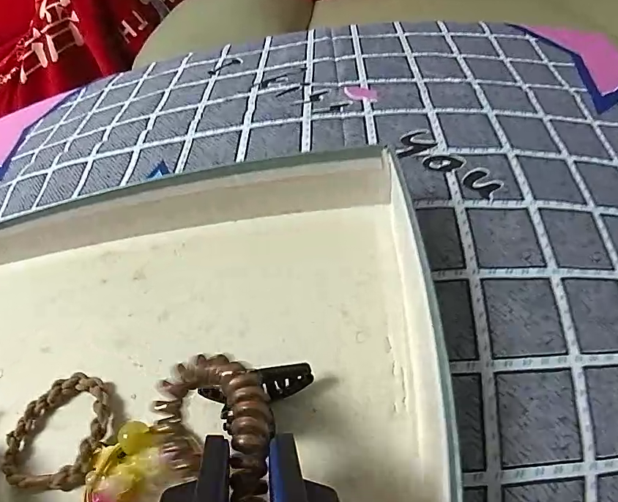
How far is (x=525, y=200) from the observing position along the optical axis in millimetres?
214

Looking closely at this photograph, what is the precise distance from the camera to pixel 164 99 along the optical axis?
0.345 meters

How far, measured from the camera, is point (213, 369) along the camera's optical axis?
0.448 feet

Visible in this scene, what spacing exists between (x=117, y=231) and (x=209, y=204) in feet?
0.187

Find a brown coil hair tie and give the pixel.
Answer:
(239,416)

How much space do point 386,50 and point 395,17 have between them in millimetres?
399

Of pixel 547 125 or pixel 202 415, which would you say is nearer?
pixel 202 415

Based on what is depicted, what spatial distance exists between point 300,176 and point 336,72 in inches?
6.11

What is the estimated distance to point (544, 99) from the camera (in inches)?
10.85

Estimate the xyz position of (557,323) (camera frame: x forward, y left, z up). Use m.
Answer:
(0.168, -0.105, -0.025)

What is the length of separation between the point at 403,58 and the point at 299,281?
0.224m

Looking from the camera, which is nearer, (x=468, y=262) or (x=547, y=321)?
(x=547, y=321)

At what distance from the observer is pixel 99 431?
6.05 inches

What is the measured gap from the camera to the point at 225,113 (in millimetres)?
305

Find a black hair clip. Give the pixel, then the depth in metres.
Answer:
(283,381), 0.152 metres

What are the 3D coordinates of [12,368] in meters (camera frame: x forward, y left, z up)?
(0.190, 0.152, -0.056)

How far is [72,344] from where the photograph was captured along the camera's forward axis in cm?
19.3

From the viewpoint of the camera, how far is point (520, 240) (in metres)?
0.198

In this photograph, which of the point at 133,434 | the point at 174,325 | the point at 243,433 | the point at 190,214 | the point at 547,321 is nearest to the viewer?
the point at 243,433
